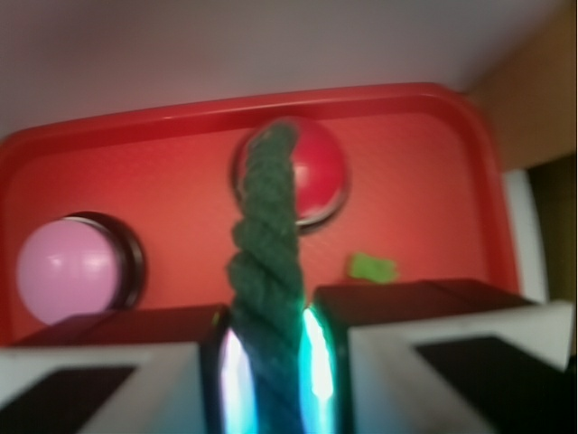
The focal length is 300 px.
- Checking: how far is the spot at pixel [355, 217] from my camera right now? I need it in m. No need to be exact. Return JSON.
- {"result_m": 0.22}
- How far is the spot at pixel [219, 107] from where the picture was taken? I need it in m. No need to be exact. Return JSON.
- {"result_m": 0.21}
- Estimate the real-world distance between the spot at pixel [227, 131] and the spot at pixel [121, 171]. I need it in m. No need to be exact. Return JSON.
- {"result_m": 0.08}
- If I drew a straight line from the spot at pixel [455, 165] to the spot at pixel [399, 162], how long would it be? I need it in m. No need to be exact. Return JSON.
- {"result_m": 0.05}
